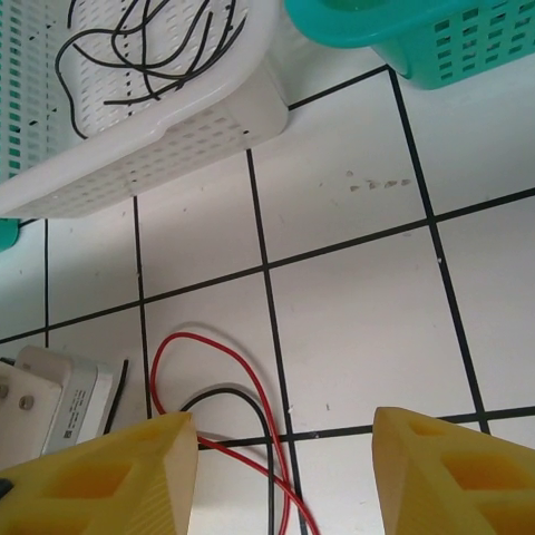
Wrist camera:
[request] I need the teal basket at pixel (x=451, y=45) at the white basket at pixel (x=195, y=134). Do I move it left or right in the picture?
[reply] Left.
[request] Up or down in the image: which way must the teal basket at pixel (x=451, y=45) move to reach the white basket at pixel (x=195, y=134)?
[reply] Down.
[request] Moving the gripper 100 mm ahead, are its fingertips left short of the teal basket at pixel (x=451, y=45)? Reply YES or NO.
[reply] YES.
